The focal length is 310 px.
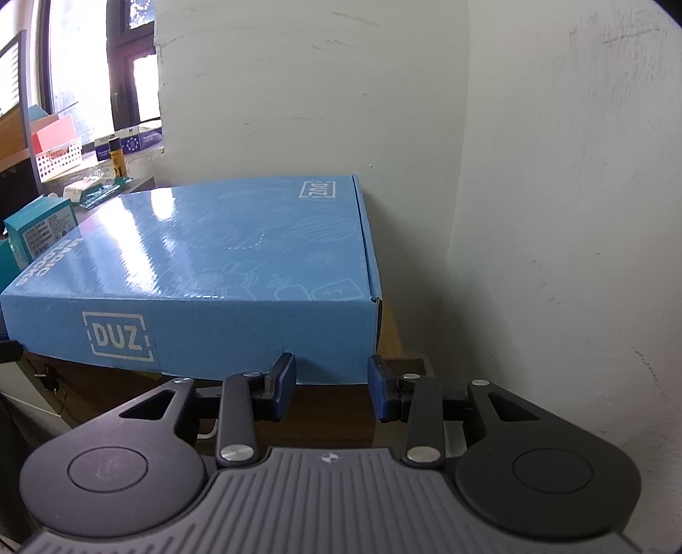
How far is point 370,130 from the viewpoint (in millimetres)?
508

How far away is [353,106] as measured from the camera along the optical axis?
0.485 m

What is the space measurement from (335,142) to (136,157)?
16.53 inches

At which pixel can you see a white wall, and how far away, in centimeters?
(554,213), 27.1 centimeters

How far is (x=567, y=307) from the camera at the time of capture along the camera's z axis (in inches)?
10.06

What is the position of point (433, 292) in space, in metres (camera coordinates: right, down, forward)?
(0.229, 0.016, 0.693)

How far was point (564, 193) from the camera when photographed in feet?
0.823

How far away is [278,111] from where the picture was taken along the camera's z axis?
49.3 cm

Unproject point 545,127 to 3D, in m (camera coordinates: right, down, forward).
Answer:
(0.236, -0.175, 0.260)

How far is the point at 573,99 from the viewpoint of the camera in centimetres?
19.9

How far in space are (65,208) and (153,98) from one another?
136.7 centimetres

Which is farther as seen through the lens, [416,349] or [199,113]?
[416,349]

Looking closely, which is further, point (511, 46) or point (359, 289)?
point (511, 46)

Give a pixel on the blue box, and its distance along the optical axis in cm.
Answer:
(239,256), 16.7 cm

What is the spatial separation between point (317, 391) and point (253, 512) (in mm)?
197

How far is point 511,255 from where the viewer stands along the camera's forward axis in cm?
37.9

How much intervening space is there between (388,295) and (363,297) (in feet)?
1.897

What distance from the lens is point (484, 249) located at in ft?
1.519
